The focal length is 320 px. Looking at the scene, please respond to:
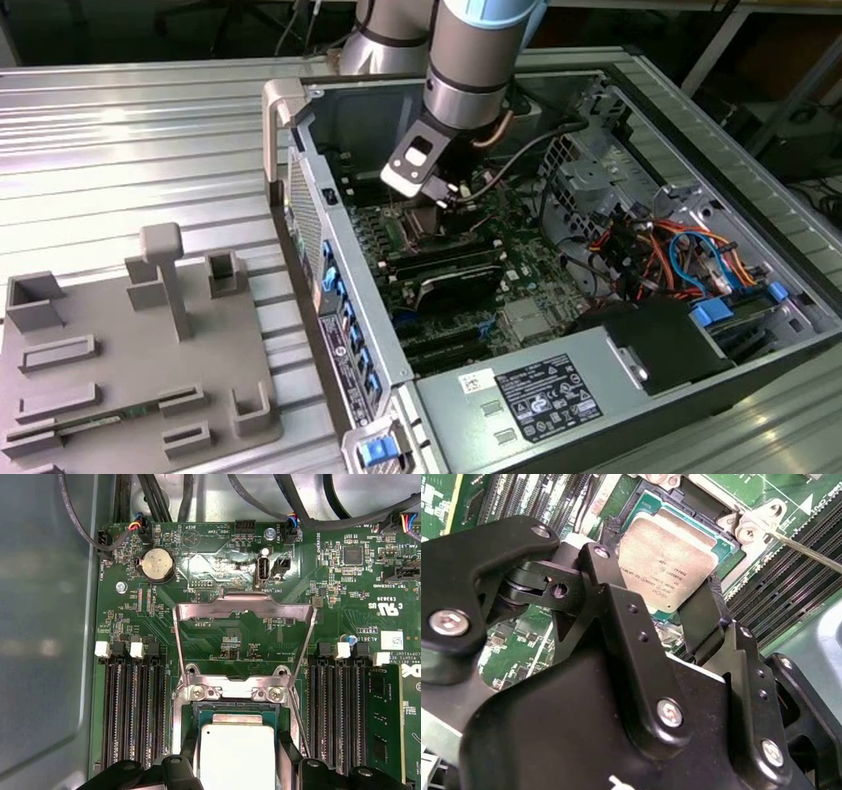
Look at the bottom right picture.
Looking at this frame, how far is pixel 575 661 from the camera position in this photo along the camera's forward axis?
0.078 m

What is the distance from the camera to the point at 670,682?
7.6 centimetres

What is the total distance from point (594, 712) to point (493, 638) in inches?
5.52

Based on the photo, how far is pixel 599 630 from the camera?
0.313 feet

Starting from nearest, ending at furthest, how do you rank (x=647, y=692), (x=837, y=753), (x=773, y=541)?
(x=647, y=692) < (x=837, y=753) < (x=773, y=541)

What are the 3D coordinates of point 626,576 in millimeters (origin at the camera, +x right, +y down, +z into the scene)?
(-2, -26, 146)

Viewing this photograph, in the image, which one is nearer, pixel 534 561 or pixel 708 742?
pixel 708 742

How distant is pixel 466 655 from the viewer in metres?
0.063

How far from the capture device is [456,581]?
7.3cm

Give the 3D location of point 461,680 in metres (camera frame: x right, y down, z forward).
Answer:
(-0.036, 0.010, 0.067)

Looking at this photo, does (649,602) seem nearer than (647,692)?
No

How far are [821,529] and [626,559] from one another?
0.280 ft

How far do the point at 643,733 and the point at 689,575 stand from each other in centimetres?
9.5

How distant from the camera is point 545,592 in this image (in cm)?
11.2

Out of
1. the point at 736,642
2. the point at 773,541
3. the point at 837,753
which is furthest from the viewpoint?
the point at 773,541

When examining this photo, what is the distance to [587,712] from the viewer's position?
6.7cm

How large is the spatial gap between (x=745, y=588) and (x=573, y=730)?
4.81 inches

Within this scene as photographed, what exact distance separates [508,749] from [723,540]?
0.380 ft

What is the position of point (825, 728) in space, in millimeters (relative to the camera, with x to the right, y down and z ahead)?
(63, 31, 101)

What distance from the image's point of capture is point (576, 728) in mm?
63

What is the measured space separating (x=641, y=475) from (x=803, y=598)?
10.2 cm

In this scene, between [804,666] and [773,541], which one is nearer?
[773,541]

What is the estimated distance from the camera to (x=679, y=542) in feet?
0.431
